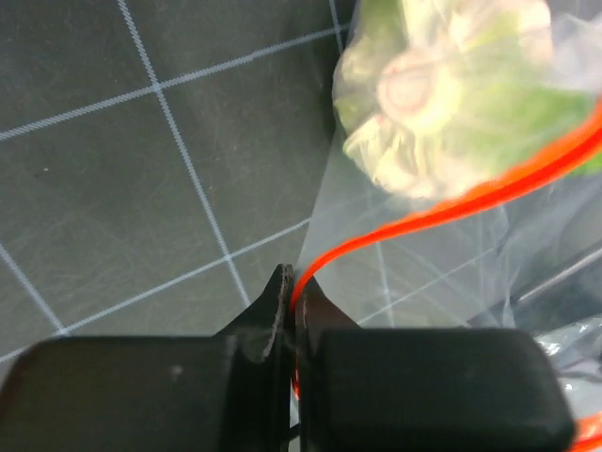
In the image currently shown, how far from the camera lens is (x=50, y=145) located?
7.08 inches

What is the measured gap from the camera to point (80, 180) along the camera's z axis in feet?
0.624

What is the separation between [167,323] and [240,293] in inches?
1.97

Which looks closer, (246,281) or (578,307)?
(246,281)

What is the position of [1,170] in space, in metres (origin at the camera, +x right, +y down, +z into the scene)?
(-0.144, -0.027, 0.175)

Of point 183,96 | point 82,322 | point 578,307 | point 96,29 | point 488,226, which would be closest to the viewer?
point 96,29

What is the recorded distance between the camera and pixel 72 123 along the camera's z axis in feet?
0.592

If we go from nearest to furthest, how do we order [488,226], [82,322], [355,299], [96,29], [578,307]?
1. [96,29]
2. [82,322]
3. [355,299]
4. [488,226]
5. [578,307]

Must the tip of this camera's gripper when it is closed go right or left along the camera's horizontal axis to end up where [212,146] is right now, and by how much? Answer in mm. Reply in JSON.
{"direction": "left", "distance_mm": 48}

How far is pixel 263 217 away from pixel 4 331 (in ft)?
0.518

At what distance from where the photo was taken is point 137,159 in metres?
0.198

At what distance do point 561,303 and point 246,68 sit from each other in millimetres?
415

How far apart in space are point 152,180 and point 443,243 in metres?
0.239

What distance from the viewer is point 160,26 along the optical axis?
0.592ft

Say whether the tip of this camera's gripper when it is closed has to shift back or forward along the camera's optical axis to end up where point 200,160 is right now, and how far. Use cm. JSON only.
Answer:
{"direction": "forward", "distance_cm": 6.2}

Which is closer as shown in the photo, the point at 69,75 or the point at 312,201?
the point at 69,75

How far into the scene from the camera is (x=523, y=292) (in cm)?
39.1

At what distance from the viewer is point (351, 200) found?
261mm

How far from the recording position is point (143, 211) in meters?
0.208

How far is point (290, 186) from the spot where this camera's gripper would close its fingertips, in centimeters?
10.1

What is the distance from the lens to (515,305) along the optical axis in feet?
1.284

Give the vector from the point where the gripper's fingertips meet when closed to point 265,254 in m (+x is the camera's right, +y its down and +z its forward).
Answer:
(-0.021, 0.000, 0.101)

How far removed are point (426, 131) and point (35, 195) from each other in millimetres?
203

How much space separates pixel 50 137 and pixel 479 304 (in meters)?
0.373

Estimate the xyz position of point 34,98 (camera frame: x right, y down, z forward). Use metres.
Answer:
(-0.125, -0.061, 0.171)

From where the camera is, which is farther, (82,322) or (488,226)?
(488,226)

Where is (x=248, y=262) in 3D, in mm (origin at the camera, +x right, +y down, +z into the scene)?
(-36, 23, 247)
